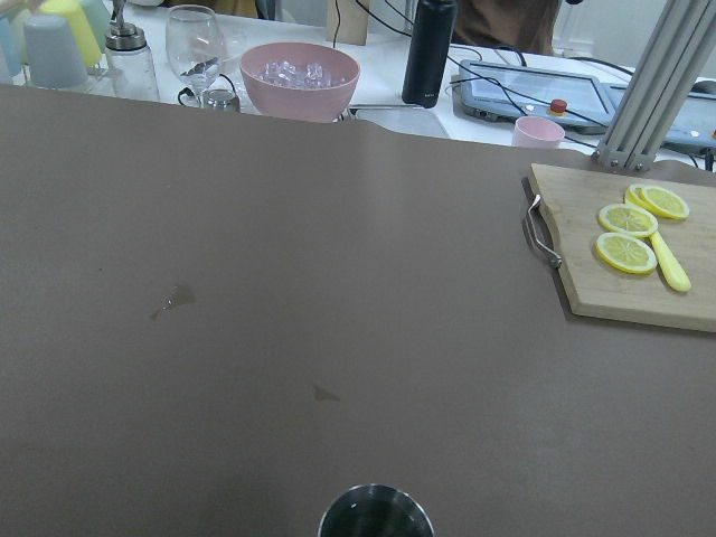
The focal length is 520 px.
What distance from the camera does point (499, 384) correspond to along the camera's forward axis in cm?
41.2

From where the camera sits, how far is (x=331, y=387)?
0.393 metres

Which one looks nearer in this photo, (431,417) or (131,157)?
(431,417)

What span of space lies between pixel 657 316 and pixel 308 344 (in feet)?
1.032

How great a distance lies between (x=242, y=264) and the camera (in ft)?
1.578

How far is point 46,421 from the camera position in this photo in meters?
0.348

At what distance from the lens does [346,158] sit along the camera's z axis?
2.083 ft

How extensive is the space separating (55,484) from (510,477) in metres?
0.293

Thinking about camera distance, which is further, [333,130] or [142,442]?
[333,130]

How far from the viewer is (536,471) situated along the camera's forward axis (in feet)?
1.182

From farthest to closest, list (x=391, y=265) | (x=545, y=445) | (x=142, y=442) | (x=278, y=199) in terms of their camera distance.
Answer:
(x=278, y=199), (x=391, y=265), (x=545, y=445), (x=142, y=442)

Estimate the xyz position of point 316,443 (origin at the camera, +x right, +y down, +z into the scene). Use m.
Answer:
(-0.029, 0.119, 0.358)

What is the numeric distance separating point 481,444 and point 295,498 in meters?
0.136

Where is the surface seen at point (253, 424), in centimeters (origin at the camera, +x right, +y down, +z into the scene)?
(-7.4, 10.7, 36.4)

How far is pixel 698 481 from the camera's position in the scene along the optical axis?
368 mm

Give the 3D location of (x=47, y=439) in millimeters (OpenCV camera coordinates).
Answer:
(-204, 110, 340)

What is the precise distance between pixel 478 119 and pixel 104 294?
0.768 meters

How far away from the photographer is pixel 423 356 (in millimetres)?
424

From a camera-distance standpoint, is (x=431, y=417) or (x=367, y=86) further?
(x=367, y=86)

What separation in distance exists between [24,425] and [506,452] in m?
0.329

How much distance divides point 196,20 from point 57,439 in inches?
21.93

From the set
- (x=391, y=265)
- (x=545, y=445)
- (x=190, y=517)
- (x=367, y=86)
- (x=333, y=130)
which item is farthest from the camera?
(x=367, y=86)

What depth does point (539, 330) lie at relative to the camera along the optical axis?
45.9 centimetres
